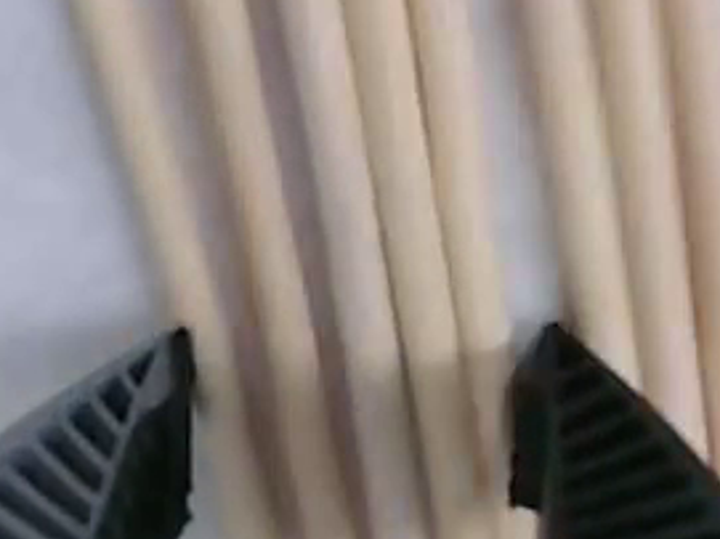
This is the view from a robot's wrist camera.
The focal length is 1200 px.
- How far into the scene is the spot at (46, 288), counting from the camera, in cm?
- The spot at (46, 288) sits about 13.8 centimeters away.
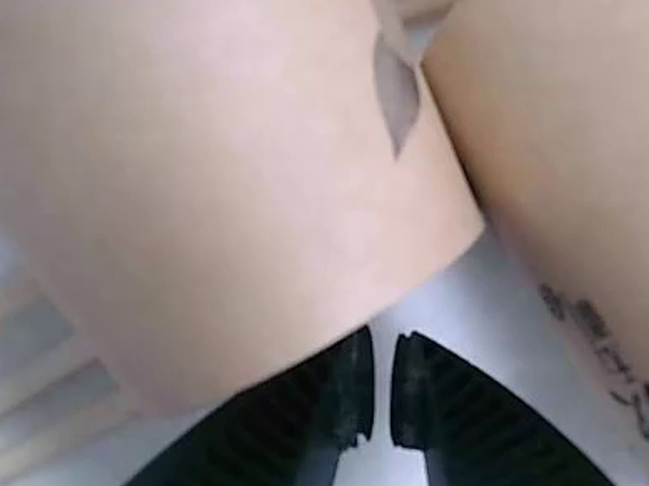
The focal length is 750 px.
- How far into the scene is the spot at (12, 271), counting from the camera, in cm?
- The spot at (12, 271) sits about 14.5 centimeters away.
